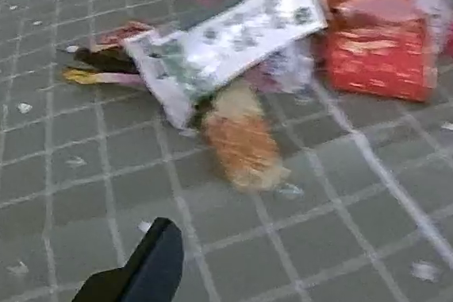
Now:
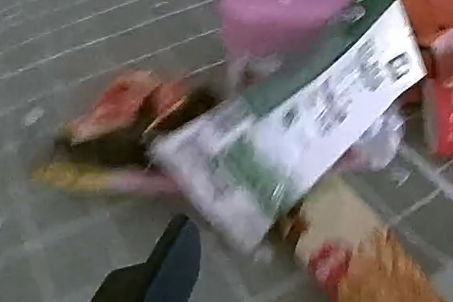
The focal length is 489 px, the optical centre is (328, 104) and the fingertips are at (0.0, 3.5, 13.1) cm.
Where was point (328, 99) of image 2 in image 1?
[242, 31]
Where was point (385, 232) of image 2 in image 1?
[262, 119]
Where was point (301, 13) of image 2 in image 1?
out of view
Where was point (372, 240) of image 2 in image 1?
[248, 120]
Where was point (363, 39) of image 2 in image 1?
out of view
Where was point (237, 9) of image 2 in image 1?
out of view
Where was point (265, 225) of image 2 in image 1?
[189, 107]
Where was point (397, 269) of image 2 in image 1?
[252, 134]
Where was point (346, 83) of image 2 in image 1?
[257, 22]
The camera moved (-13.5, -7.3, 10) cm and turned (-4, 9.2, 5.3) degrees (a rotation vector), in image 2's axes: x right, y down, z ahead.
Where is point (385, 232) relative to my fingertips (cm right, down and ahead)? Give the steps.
Same point in image 1: (262, 119)
Lens distortion: small
Corrected for the turn = (262, 119) rotated by (4, -9.2, -5.3) degrees = (180, 95)
Disparity in x = 180 - 385 = -205 px
Pixels from centre = 180 - 328 = -148 px
Depth = (focal length * move right - pixels from centre * move ahead) / disparity = (489 * (-13.5) - (-148) * 10) / (-205) = (-6601.5 - (-1480)) / (-205) = -5121.5 / (-205) = 25.0 cm
Right of the camera ≈ 3.0 cm
Down from the camera ≈ 6.7 cm
From the fingertips = (right, down, depth) - fingertips = (3.0, 6.7, 25.0) - (0.0, 3.5, 13.1) = (3.0, 3.2, 11.9) cm
Between the fingers? no
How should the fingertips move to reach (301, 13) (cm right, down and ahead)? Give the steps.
Same point in image 1: out of view, so can't triangulate
Estimated depth ≈ 28.0 cm
Right of the camera = (x - centre x) * depth / focal length = (301 - 328) * 28.0 / 489 = -1.5 cm
Down from the camera = (y - centre y) * depth / focal length = (13 - 104) * 28.0 / 489 = -5.2 cm
From the fingertips = (right, down, depth) - fingertips = (-1.5, -5.2, 28.0) - (0.0, 3.5, 13.1) = (-1.5, -8.7, 14.9) cm
Between the fingers? no
